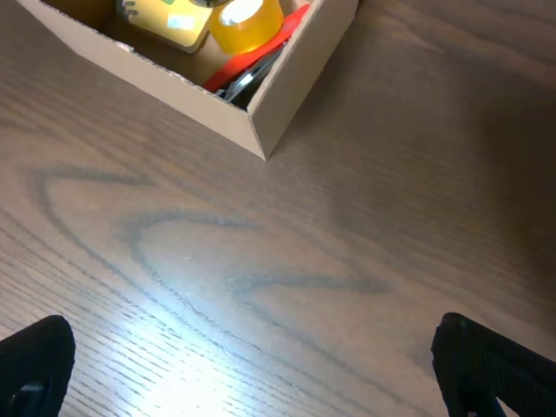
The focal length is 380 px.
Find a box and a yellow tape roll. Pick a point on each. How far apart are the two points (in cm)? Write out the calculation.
Box: at (78, 24), depth ≈ 21.5 cm
Yellow tape roll: at (247, 19), depth ≈ 25.7 cm
Gap in the image plane ≈ 10.0 cm
Depth gap = 25.7 - 21.5 = 4.2 cm
Straight-line distance = √(gap in the image plane² + depth gap²) = √(10.0² + 4.2²) = 10.8 cm
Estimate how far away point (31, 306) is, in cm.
30.3
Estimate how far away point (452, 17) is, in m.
0.284
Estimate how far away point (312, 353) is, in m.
0.270
